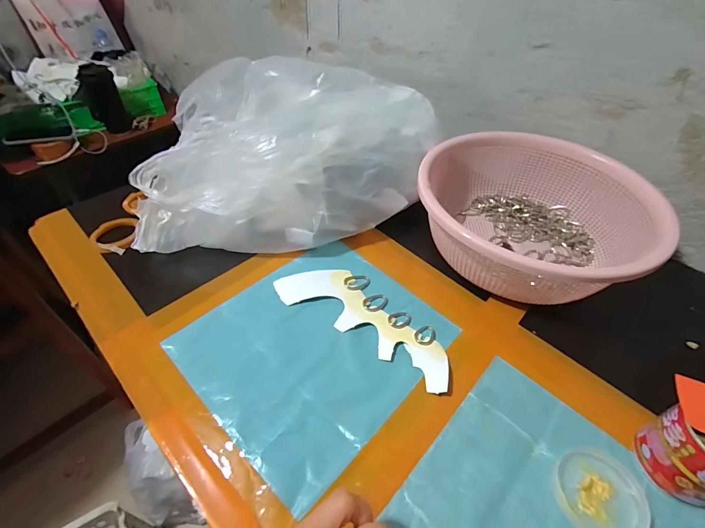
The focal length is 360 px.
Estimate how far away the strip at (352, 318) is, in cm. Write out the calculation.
Opposite edges: (274, 280), (448, 386)
Physical size ≈ 23.4 cm
Size in the image = √((448 − 274)² + (386 − 280)²) = 204 px
Distance = focal length × physical size / size in the image = 360 × 23.4 / 204 = 41.3 cm
